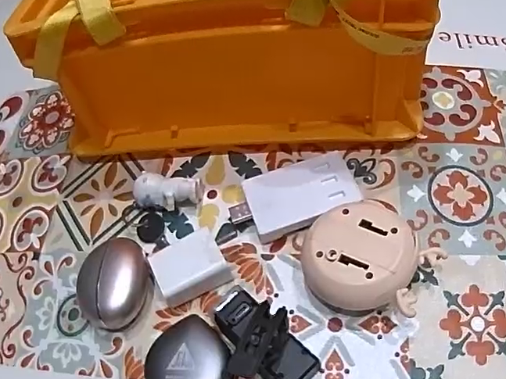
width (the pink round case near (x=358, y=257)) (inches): 2.8
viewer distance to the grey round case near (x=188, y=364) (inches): 10.4
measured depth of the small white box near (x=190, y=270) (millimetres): 298
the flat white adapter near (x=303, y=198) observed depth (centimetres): 32.9
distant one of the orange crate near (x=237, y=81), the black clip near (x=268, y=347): orange crate
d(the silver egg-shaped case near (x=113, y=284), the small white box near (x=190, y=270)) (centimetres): 5.1
